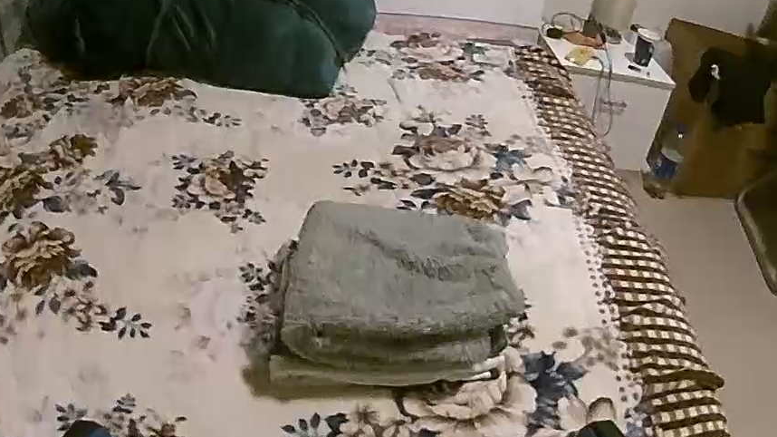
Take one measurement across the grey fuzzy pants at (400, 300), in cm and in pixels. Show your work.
True size ≈ 26.6 cm
Endpoints: (392, 387), (409, 210)
Size in the image = √((409 − 392)² + (387 − 210)²) = 178 px
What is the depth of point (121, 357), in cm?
83.4
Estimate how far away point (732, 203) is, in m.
2.054
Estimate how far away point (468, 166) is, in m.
1.220
